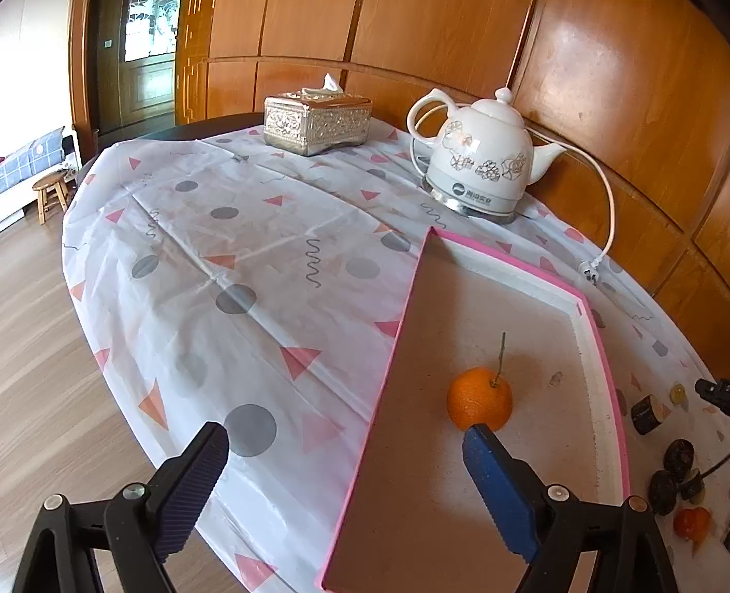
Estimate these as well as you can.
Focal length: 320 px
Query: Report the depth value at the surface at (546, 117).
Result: 410 millimeters
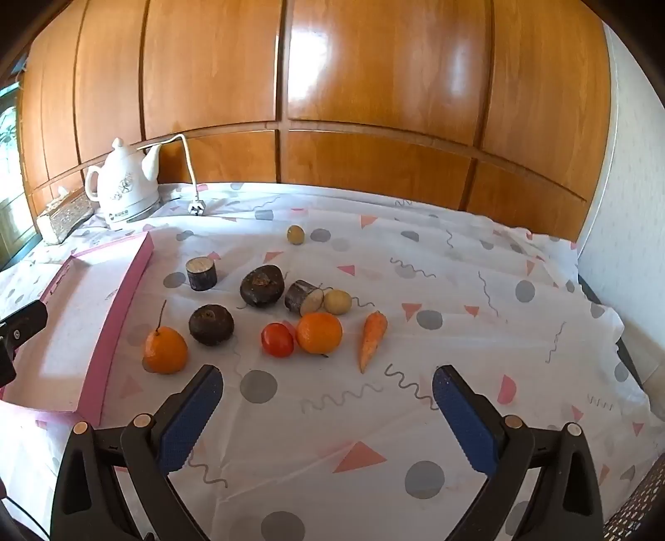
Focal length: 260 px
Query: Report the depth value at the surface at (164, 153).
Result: 463 millimeters
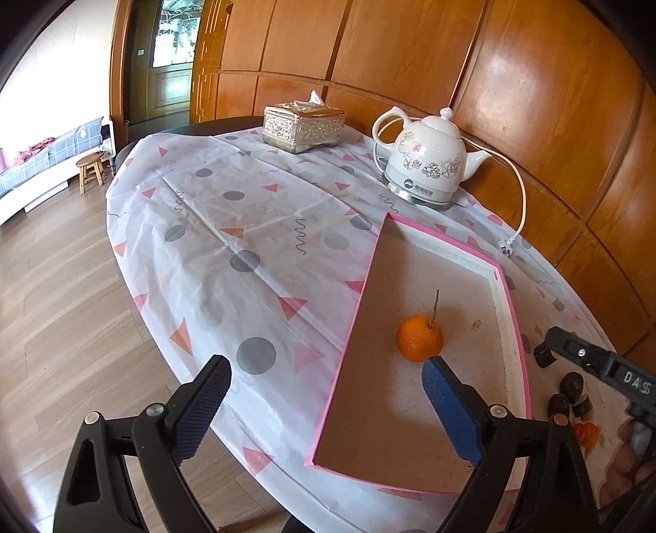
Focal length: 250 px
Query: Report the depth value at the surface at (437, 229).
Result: 375 millimeters
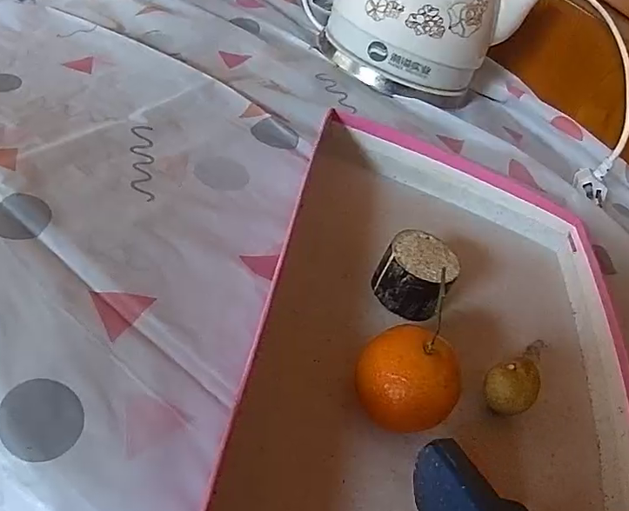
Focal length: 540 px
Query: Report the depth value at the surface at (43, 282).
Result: 192 millimeters
